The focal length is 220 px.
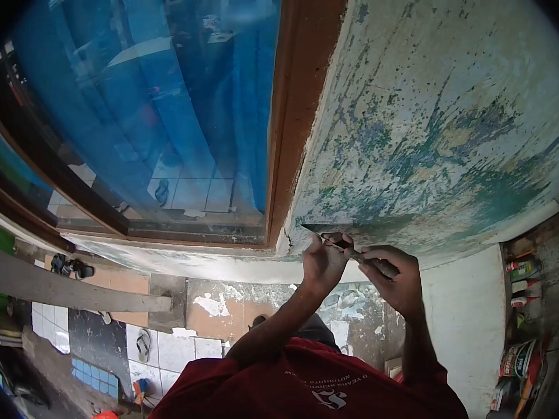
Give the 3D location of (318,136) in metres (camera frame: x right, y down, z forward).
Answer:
(0.038, -0.072, 0.201)

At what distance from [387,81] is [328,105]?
0.184ft

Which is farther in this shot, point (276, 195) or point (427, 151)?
point (276, 195)

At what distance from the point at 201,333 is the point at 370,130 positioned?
1.536 m

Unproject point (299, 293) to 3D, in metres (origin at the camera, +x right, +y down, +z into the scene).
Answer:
(0.036, 0.155, 0.373)

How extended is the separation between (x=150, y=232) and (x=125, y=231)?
0.107 m

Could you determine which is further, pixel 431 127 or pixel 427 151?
pixel 427 151

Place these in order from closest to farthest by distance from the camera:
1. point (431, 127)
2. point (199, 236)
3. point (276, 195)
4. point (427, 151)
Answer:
1. point (431, 127)
2. point (427, 151)
3. point (276, 195)
4. point (199, 236)

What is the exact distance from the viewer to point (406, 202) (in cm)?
31.8

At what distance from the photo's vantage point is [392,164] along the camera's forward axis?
23.1 centimetres

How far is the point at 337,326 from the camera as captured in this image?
1306 millimetres

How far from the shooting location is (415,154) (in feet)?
0.686

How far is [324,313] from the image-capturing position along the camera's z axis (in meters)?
1.344

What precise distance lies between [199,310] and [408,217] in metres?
1.407

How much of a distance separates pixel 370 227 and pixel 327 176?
0.225m

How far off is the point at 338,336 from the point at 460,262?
3.152 ft

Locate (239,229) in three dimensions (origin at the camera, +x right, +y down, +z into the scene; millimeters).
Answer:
(-115, 59, 619)

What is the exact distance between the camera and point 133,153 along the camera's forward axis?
1687 millimetres

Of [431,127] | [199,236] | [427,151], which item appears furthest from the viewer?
[199,236]

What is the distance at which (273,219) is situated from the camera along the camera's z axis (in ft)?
1.426

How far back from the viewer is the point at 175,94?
145.7 centimetres

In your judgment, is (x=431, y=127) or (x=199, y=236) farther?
(x=199, y=236)

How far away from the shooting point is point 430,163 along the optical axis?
220 mm
